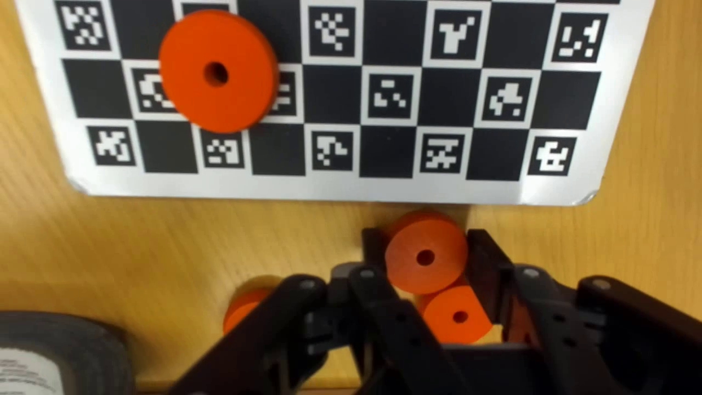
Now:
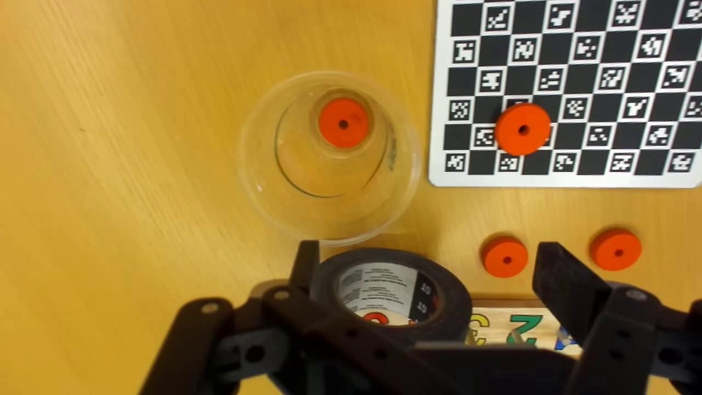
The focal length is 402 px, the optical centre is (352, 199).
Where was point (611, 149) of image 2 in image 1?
[418, 126]
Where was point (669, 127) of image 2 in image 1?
[525, 82]
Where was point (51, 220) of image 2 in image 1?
out of view
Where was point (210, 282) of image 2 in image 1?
out of view
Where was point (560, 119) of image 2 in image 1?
[307, 57]
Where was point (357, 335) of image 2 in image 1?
on the gripper
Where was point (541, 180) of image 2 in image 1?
[295, 187]
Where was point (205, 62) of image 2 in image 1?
out of view
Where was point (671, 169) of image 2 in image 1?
[535, 169]
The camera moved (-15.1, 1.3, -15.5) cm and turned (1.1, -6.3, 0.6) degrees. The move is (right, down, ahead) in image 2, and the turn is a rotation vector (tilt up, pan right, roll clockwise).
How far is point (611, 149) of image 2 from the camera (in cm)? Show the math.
Same point in image 1: (418, 126)
Lens distortion: small
Without the rotation = (418, 126) rotated by (-1.1, 6.3, -0.6) degrees = (463, 131)
Disparity in x = 463 − 611 = -148 px
Pixels from centre = 463 − 352 = 111 px
Depth = (focal length × move right − pixels from centre × move ahead) ÷ disparity = (402 × (-15.1) − 111 × (-15.5)) ÷ (-148) = (-6070.2 − (-1720.5)) ÷ (-148) = -4349.7 ÷ (-148) = 29.4 cm
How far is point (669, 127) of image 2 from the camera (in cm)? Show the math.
Same point in image 1: (525, 82)
Lens distortion: small
Without the rotation = (525, 82) rotated by (-1.1, 6.3, -0.6) degrees = (578, 82)
Disparity in x = 578 − 669 = -91 px
Pixels from centre = 578 − 352 = 226 px
Depth = (focal length × move right − pixels from centre × move ahead) ÷ disparity = (402 × (-15.1) − 226 × (-15.5)) ÷ (-91) = (-6070.2 − (-3503)) ÷ (-91) = -2567.2 ÷ (-91) = 28.2 cm
